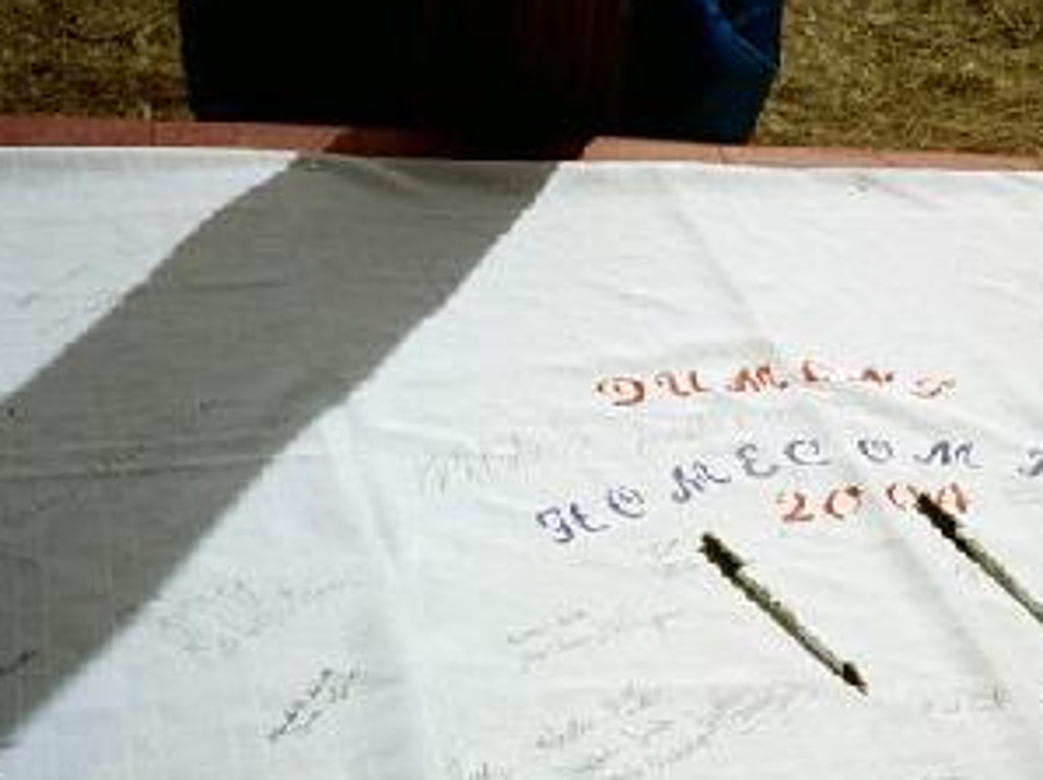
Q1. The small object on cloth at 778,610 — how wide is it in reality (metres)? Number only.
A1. 0.009

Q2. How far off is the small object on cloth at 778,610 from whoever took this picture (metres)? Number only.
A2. 1.063

